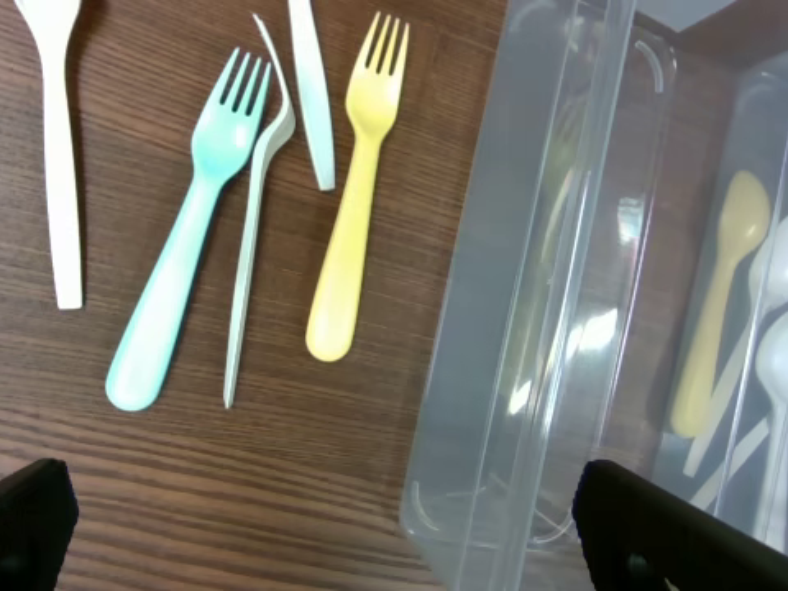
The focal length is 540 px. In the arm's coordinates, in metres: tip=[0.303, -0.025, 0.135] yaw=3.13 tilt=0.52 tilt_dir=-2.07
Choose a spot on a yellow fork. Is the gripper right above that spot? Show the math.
Yellow fork: pixel (373, 92)
Spot straight below the gripper: (240, 372)
Gap right in the image ≈ 0.061 m
Gap up in the image ≈ 0.130 m
Image right, in the arm's axes = (cos(yaw), sin(yaw)) = (cos(3.13), sin(3.13)) = (-1.000, 0.012)
Image up, in the arm's axes = (-sin(yaw), cos(yaw)) = (-0.012, -1.000)
Move = gap right × image right + gap up × image up = 0.061 × (-1.000, 0.012) + 0.130 × (-0.012, -1.000) = (-0.063, -0.129) m
Target = tip + move = (0.303, -0.025) + (-0.063, -0.129) = (0.240, -0.154) m
Distance to move = √((-0.063)² + (-0.129)²) = 0.144 m
Lined up (within 0.02 m)? 0.144 ≥ 0.02, so no
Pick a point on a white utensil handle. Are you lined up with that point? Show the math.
White utensil handle: pixel (59, 166)
Spot straight below the gripper: (240, 372)
Gap right in the image ≈ -0.073 m
Gap up in the image ≈ 0.086 m
Image right, in the arm's axes = (cos(yaw), sin(yaw)) = (cos(3.13), sin(3.13)) = (-1.000, 0.012)
Image up, in the arm's axes = (-sin(yaw), cos(yaw)) = (-0.012, -1.000)
Move = gap right × image right + gap up × image up = -0.073 × (-1.000, 0.012) + 0.086 × (-0.012, -1.000) = (0.072, -0.087) m
Target = tip + move = (0.303, -0.025) + (0.072, -0.087) = (0.375, -0.112) m
Distance to move = √(0.072² + (-0.087)²) = 0.113 m
Lined up (within 0.02 m)? 0.113 ≥ 0.02, so no
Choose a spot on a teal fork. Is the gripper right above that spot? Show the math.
Teal fork: pixel (227, 123)
Spot straight below the gripper: (240, 372)
Gap right in the image ≈ -0.006 m
Gap up in the image ≈ 0.109 m
Image right, in the arm's axes = (cos(yaw), sin(yaw)) = (cos(3.13), sin(3.13)) = (-1.000, 0.012)
Image up, in the arm's axes = (-sin(yaw), cos(yaw)) = (-0.012, -1.000)
Move = gap right × image right + gap up × image up = -0.006 × (-1.000, 0.012) + 0.109 × (-0.012, -1.000) = (0.005, -0.109) m
Target = tip + move = (0.303, -0.025) + (0.005, -0.109) = (0.308, -0.134) m
Distance to move = √(0.005² + (-0.109)²) = 0.109 m
Lined up (within 0.02 m)? 0.109 ≥ 0.02, so no
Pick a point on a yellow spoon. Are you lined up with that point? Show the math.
Yellow spoon: pixel (746, 206)
Spot straight below the gripper: (240, 372)
Gap right in the image ≈ 0.293 m
Gap up in the image ≈ 0.088 m
Image right, in the arm's axes = (cos(yaw), sin(yaw)) = (cos(3.13), sin(3.13)) = (-1.000, 0.012)
Image up, in the arm's axes = (-sin(yaw), cos(yaw)) = (-0.012, -1.000)
Move = gap right × image right + gap up × image up = 0.293 × (-1.000, 0.012) + 0.088 × (-0.012, -1.000) = (-0.294, -0.084) m
Target = tip + move = (0.303, -0.025) + (-0.294, -0.084) = (0.009, -0.109) m
Distance to move = √((-0.294)² + (-0.084)²) = 0.306 m
Lined up (within 0.02 m)? 0.306 ≥ 0.02, so no
